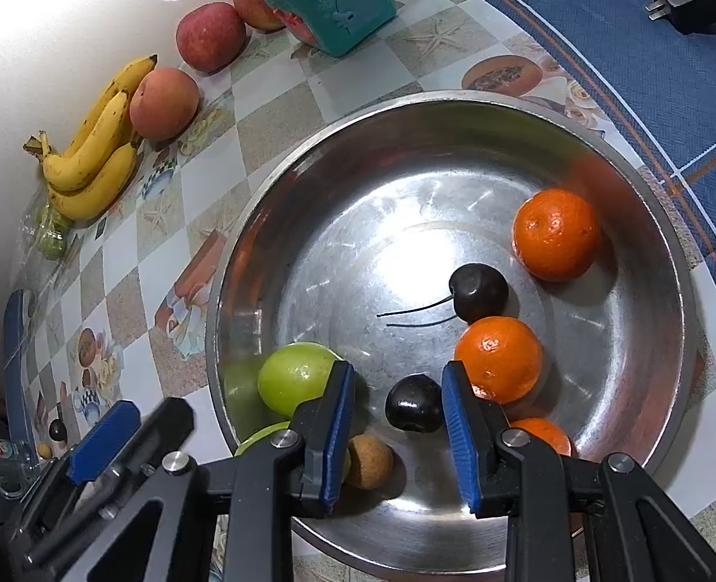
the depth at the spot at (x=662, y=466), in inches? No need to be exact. From the lens, the spot at (x=662, y=466) is about 4 in away.
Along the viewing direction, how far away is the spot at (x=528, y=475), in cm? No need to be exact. The spot at (x=528, y=475) is at a depth of 6 cm.
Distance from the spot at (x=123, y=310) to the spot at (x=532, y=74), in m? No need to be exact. The 3D distance between the spot at (x=532, y=74) and the spot at (x=123, y=310) comes to 0.36 m.
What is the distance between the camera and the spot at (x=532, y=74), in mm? Relative to the camera, the spot at (x=532, y=74) sits at a depth of 170 mm.
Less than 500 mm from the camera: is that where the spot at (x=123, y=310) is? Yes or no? yes
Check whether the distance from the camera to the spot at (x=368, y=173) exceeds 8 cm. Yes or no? yes
